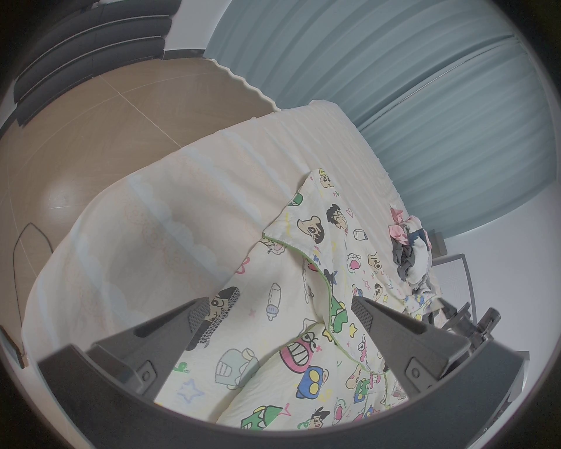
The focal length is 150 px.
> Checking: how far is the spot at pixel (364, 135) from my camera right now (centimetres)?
107
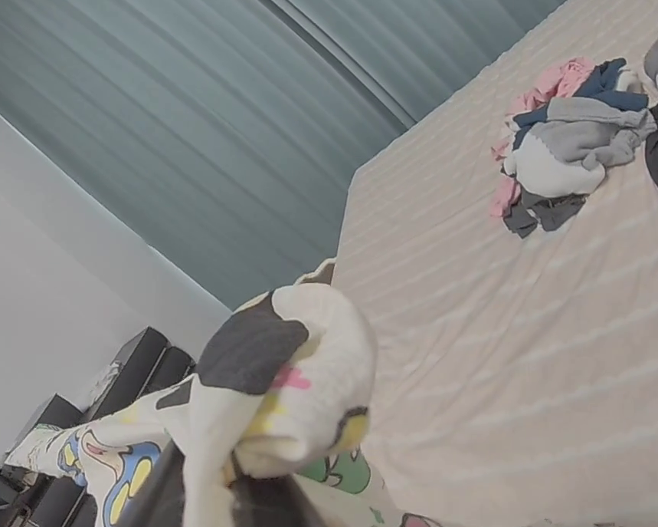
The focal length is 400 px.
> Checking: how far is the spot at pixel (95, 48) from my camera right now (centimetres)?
158
